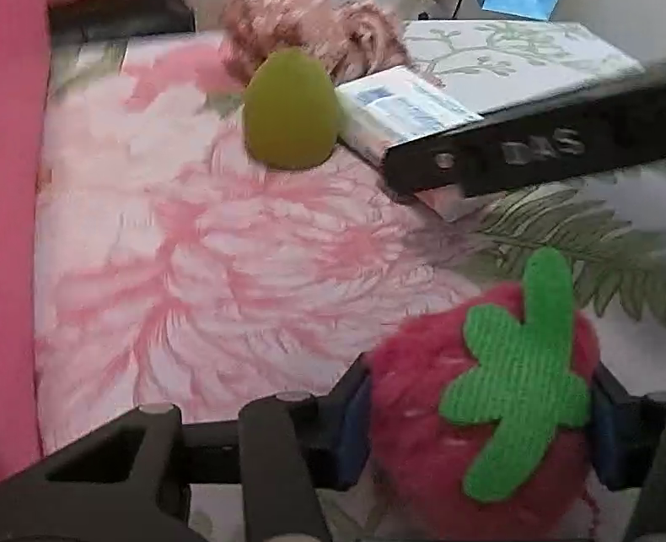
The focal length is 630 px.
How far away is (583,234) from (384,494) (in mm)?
134

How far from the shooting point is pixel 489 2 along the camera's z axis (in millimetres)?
749

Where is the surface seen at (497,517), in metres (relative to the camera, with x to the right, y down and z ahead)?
(0.030, 0.049, 0.114)

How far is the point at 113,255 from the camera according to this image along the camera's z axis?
0.21 meters

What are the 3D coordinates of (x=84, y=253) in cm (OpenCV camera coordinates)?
(-8.9, -0.5, 21.1)

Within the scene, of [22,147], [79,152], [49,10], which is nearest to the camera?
[22,147]

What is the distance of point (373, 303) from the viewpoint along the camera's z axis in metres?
0.20

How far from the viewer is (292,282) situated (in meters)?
0.20

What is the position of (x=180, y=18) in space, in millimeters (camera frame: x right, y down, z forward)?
(-216, -328, 781)

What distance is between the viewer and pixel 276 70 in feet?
0.76

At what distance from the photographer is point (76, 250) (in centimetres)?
21.2

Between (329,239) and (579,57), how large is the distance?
9.64 inches

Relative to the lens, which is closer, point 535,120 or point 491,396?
point 491,396

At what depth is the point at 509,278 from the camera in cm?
20.8

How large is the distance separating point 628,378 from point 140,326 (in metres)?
0.15

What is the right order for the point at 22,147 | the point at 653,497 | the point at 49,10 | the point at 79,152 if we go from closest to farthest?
the point at 653,497 → the point at 22,147 → the point at 79,152 → the point at 49,10

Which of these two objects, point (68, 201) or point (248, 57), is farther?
point (248, 57)

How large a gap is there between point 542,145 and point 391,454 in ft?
0.27

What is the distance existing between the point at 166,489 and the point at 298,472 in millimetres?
19

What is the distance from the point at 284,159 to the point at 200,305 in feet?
0.26

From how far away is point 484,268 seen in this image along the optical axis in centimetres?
21.2

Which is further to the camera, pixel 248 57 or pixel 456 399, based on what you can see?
pixel 248 57

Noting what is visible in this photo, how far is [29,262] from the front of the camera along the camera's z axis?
19.7cm
